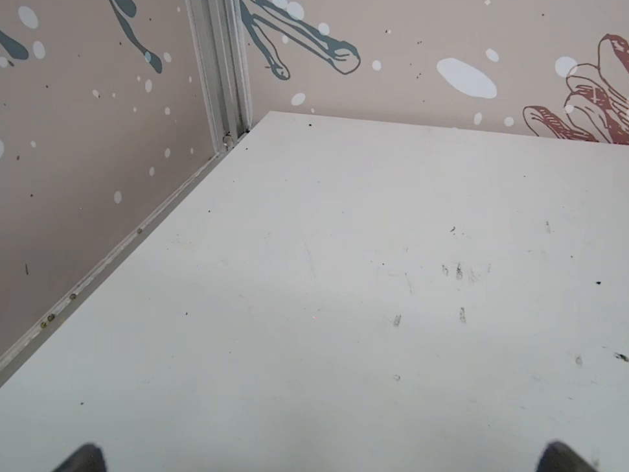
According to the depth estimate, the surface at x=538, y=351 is 245mm from the camera.
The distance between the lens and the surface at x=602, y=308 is 265mm.
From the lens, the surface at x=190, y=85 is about 480mm away.
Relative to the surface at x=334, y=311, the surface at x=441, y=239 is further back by 47mm.
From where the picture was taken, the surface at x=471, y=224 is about 333mm away.
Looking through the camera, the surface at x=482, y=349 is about 247mm away.
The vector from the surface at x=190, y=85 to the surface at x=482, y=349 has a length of 393mm.
